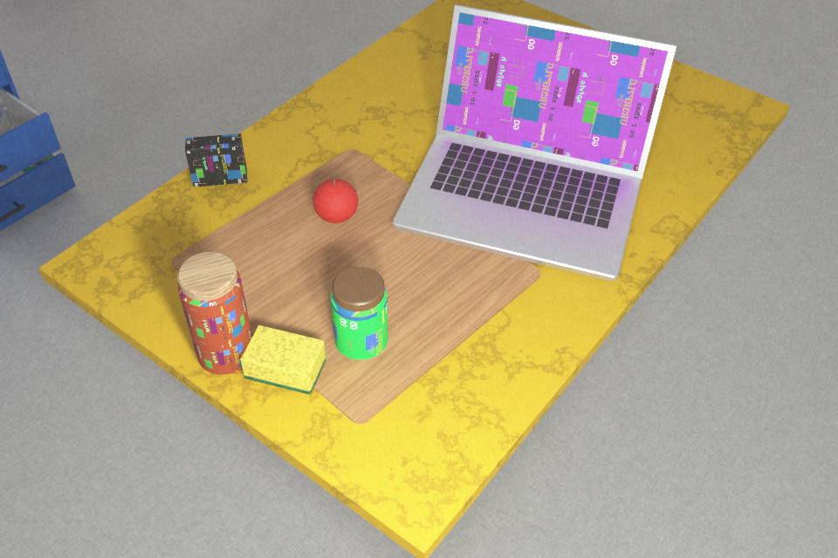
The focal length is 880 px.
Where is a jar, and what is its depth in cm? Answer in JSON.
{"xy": [215, 310], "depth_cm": 98.3}
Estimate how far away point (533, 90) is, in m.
1.306
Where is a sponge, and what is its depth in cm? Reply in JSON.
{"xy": [284, 359], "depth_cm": 104.0}
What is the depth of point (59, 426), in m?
1.942
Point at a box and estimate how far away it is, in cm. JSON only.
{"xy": [216, 159], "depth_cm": 127.6}
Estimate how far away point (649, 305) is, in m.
2.204
